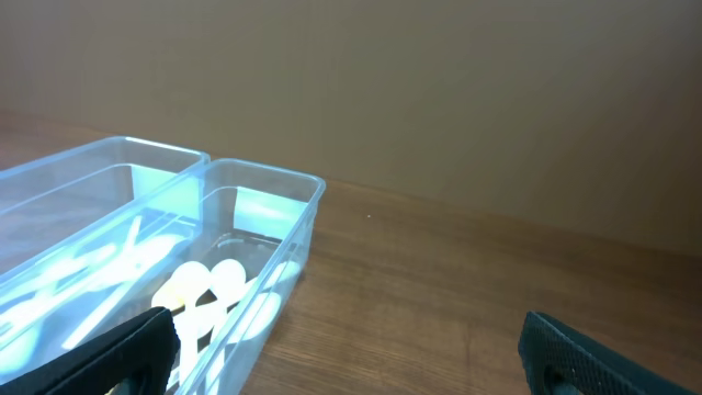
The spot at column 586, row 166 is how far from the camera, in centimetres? 55.9cm
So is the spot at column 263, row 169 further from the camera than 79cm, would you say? no
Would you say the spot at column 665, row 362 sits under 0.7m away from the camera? yes
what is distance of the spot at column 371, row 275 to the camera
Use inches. 16.4in
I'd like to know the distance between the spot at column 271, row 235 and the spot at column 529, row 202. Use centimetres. 43.5cm
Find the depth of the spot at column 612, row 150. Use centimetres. 54.1cm
